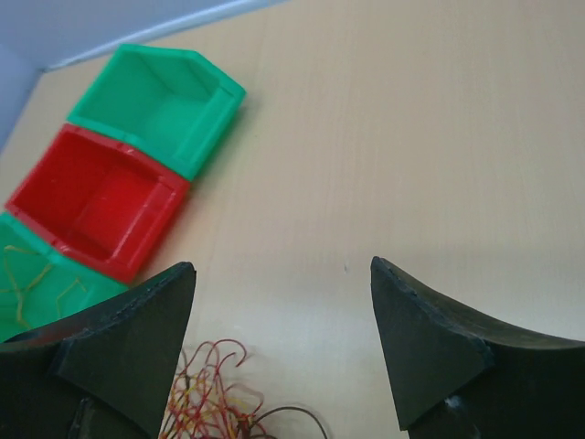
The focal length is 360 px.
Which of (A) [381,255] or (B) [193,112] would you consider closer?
(A) [381,255]

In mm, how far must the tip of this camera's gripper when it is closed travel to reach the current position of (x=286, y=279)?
173

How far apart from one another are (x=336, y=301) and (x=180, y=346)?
0.18 meters

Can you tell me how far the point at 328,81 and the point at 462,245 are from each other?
0.23 m

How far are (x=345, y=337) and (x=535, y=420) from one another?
0.771ft

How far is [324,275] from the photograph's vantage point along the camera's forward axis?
0.31 meters

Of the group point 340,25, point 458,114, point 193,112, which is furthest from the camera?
point 193,112

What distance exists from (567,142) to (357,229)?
0.17 meters

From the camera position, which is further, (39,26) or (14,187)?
(39,26)

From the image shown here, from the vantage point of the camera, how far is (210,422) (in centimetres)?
29.1

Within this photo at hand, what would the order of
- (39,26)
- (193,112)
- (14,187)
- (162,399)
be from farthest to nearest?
(39,26) → (14,187) → (193,112) → (162,399)

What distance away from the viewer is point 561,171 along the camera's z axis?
0.876 ft

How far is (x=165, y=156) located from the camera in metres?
0.37

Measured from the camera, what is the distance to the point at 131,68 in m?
0.45

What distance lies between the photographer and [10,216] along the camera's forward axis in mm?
391

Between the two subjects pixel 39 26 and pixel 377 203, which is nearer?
pixel 377 203

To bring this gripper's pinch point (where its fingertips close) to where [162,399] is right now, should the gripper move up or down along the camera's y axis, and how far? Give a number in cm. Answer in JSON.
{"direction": "down", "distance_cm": 3.6}

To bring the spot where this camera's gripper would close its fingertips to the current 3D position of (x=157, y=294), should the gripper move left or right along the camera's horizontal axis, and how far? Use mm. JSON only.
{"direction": "left", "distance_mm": 36}

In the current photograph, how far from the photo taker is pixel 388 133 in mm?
338

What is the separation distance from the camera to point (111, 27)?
24.36 inches

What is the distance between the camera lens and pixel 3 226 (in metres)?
0.41

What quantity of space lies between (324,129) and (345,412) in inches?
10.13

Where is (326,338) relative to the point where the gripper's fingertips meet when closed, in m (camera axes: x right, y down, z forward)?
(0.031, 0.073, 0.136)

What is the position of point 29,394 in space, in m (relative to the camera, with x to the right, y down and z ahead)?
(-0.043, 0.028, 0.058)

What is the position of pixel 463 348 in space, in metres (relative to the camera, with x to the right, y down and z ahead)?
(0.032, 0.024, 0.068)

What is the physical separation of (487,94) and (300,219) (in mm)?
199

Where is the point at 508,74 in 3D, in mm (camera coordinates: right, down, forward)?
(189, -130, 314)
